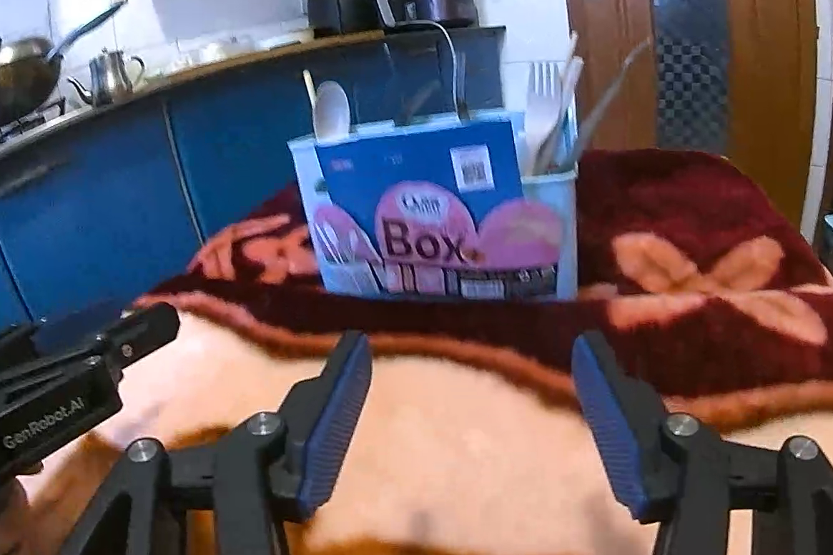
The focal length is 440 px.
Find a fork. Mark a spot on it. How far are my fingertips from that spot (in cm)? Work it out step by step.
Where the fingertips would meet: pixel (473, 349), depth ≈ 12.9 cm
Fork: pixel (541, 110), depth ≈ 28.6 cm
Forward = object depth − fingertip depth = 28.6 − 12.9 = 15.7 cm
Right of the fingertips ≈ 4.7 cm
Down from the fingertips ≈ -11.6 cm
Total distance = √(forward² + right² + down²) = √(15.7² + 4.7² + (-11.6)²) = 20.1 cm
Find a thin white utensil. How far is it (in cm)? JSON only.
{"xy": [331, 104], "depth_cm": 31.7}
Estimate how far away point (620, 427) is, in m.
0.080
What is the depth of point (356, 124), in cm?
103.3
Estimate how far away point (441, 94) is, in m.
1.306
